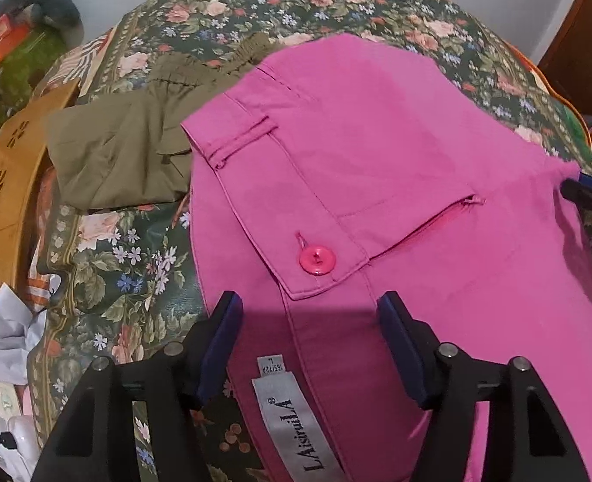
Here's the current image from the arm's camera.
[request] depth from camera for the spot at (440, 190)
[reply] roughly 14.2 centimetres
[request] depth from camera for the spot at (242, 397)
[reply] roughly 9.6 centimetres
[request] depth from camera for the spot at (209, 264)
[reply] roughly 12.9 centimetres
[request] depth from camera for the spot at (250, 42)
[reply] roughly 26.0 centimetres
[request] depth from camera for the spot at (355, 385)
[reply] roughly 9.8 centimetres
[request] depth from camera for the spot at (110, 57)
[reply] roughly 29.0 centimetres
